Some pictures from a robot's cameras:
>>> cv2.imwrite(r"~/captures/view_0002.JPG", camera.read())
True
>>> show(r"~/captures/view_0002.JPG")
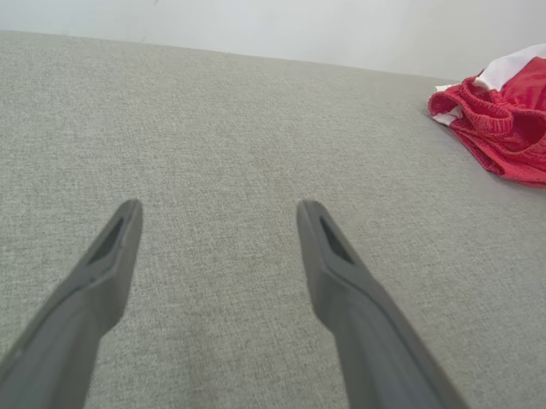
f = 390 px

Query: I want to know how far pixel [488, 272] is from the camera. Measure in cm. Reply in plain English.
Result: The depth of pixel [488, 272] is 26.0 cm.
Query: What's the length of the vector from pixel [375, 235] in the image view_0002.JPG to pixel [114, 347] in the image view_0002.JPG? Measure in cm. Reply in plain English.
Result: From pixel [375, 235] in the image view_0002.JPG to pixel [114, 347] in the image view_0002.JPG it is 15.7 cm.
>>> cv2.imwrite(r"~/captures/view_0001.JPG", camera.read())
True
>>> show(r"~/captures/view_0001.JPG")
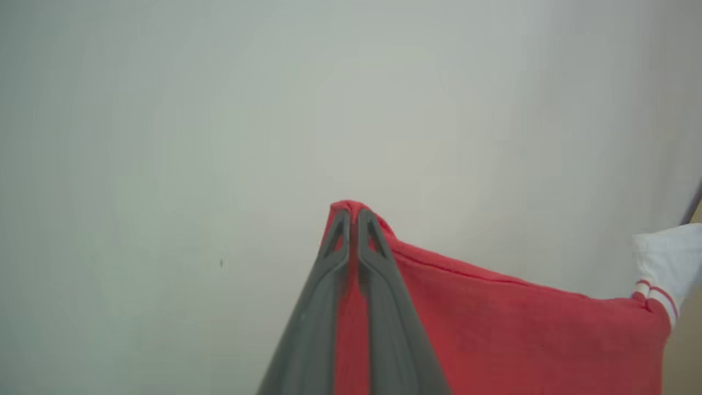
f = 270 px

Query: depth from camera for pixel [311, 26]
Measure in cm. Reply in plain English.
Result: Pixel [311, 26] appears at a camera distance of 36.3 cm.
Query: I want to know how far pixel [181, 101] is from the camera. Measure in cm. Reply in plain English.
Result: As far as I can tell, pixel [181, 101] is 33.7 cm from the camera.
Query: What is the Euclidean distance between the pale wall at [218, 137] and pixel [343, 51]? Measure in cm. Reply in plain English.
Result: Measured point to point, the pale wall at [218, 137] and pixel [343, 51] are 21.3 cm apart.
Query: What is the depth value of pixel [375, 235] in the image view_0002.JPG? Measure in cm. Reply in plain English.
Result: The camera sees pixel [375, 235] in the image view_0002.JPG at a depth of 23.9 cm.
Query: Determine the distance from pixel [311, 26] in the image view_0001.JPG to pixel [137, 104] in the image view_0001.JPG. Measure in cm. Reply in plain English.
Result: distance from pixel [311, 26] in the image view_0001.JPG to pixel [137, 104] in the image view_0001.JPG is roughly 24.5 cm
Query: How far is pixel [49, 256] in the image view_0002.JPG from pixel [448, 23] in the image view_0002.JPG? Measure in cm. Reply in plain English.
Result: The estimated distance from pixel [448, 23] in the image view_0002.JPG to pixel [49, 256] in the image view_0002.JPG is 82.1 cm.
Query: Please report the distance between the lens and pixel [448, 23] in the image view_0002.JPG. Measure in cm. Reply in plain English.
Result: The camera sees pixel [448, 23] in the image view_0002.JPG at a depth of 75.6 cm.
